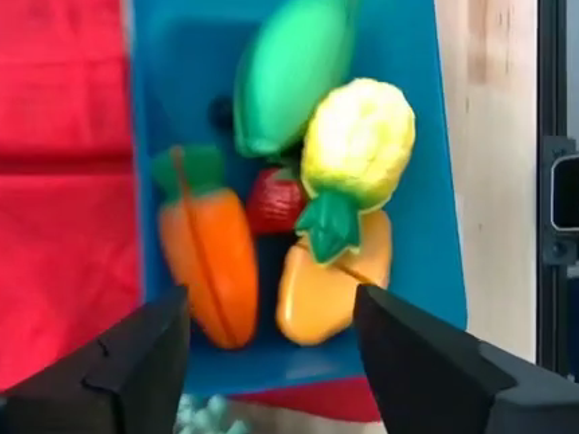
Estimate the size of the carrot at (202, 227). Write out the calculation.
Physical span ≈ 8.9 cm
Edges: (179, 146), (237, 347)
Span in pixels = sqrt((237 - 179)^2 + (347 - 146)^2) = 209 px
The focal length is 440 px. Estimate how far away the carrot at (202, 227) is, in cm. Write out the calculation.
Depth = focal length * physical span / span in pixels = 440 * 8.9 / 209 = 18.7 cm
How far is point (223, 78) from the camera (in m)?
0.230
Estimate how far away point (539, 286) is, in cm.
26.2
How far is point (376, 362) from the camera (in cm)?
9.3
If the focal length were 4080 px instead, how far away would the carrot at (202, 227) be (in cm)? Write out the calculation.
Depth = focal length * physical span / span in pixels = 4080 * 8.9 / 209 = 173.7 cm
